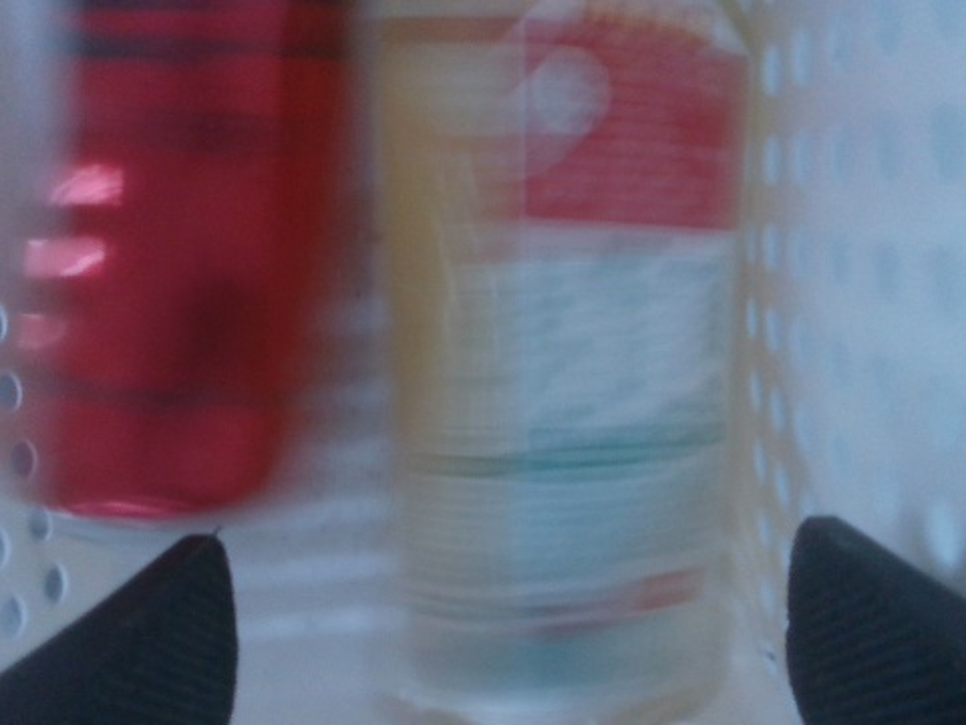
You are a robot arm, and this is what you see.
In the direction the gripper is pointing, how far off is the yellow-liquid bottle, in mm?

78 millimetres.

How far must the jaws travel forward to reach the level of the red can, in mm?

79 millimetres.

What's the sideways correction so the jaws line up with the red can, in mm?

67 millimetres left.

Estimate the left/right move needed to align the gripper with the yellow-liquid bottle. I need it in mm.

15 millimetres right.

